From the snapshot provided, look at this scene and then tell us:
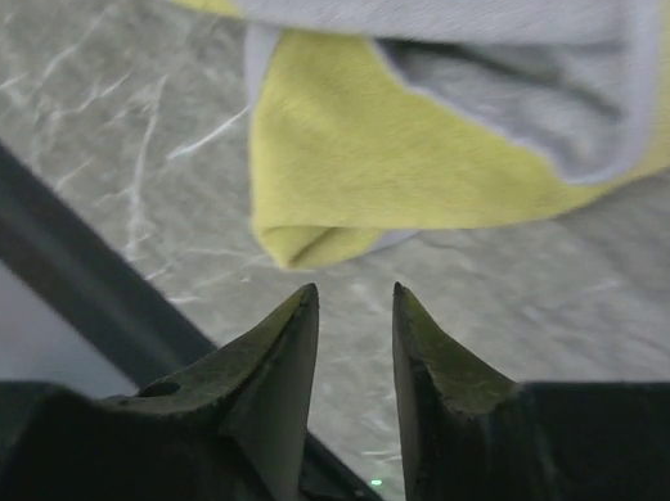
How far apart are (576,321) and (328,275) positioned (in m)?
0.129

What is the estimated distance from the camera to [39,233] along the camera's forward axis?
396 millimetres

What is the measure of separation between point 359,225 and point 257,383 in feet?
0.440

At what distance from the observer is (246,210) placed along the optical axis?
28.8 centimetres

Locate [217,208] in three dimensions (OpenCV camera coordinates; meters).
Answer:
(-0.068, -0.024, 0.299)

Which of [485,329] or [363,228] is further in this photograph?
[485,329]

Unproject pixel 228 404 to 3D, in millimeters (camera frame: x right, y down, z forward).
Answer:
(-14, 21, 70)

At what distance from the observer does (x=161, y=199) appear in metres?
0.318

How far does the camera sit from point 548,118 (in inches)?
5.90

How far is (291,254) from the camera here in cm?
23.1

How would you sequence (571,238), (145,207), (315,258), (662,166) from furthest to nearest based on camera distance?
(145,207) > (315,258) > (571,238) > (662,166)

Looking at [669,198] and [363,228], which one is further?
[363,228]

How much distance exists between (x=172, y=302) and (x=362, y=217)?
0.668 feet

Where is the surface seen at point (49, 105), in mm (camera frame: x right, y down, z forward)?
(-180, -92, 327)

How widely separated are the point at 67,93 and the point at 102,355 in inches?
8.76

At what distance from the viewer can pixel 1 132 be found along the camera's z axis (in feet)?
1.197

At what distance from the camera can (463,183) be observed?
0.188 m

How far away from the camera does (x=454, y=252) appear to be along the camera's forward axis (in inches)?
9.35

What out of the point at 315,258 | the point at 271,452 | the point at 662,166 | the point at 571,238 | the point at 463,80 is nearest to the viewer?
the point at 271,452

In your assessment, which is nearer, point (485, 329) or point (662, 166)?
point (662, 166)

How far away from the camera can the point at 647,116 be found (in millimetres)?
122

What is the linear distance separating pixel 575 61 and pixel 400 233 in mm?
119

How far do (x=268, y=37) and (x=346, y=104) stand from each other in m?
0.047
